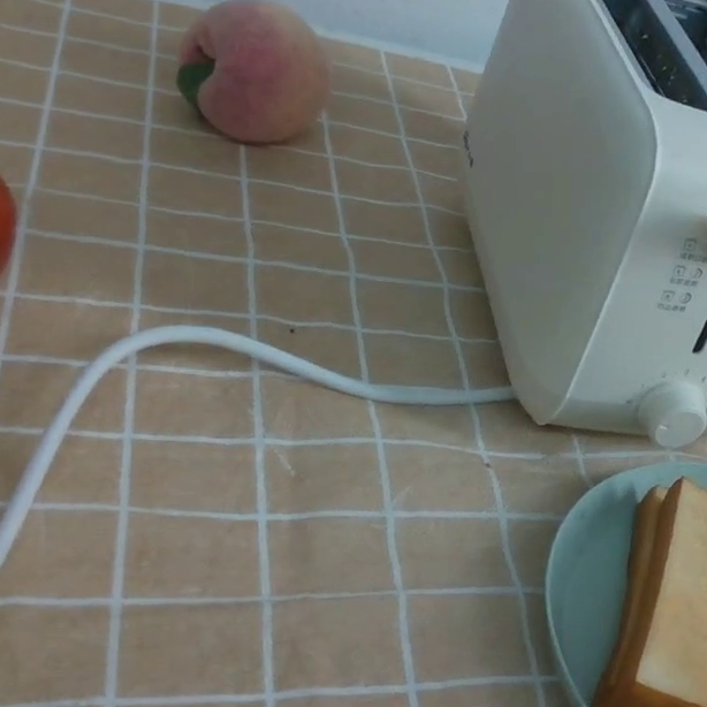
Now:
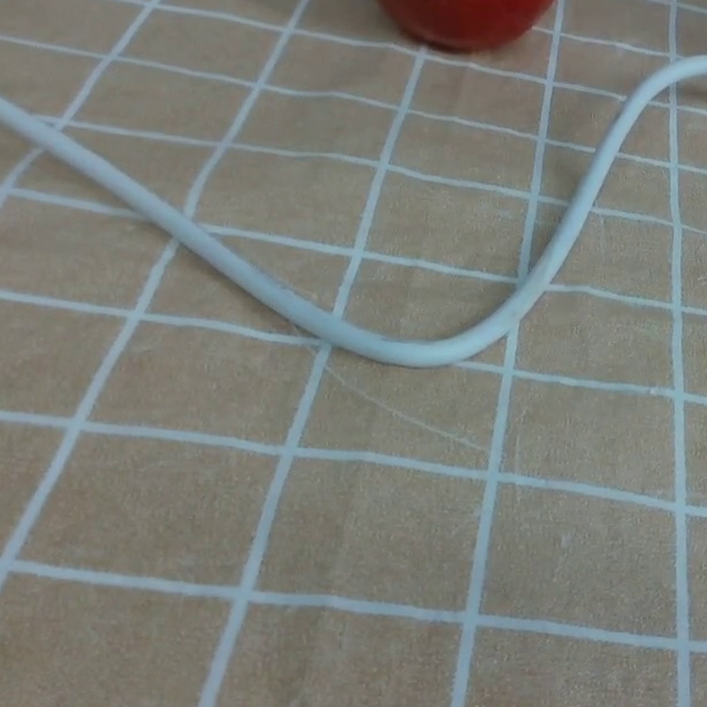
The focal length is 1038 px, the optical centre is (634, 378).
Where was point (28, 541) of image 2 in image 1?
out of view
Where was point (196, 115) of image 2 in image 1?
out of view
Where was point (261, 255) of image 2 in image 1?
out of view
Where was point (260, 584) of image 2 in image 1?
out of view
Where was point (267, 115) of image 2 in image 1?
out of view
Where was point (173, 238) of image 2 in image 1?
out of view
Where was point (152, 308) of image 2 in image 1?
out of view
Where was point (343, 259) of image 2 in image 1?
out of view
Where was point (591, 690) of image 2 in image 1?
out of view
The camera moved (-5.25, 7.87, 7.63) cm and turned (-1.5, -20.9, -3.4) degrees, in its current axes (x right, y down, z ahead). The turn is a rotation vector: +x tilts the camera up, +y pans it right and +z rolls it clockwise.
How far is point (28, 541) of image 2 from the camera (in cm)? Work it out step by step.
In image 1: out of view, so can't triangulate
Depth ≈ 20.1 cm
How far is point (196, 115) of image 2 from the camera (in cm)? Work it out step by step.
In image 1: out of view, so can't triangulate
Depth ≈ 30.7 cm
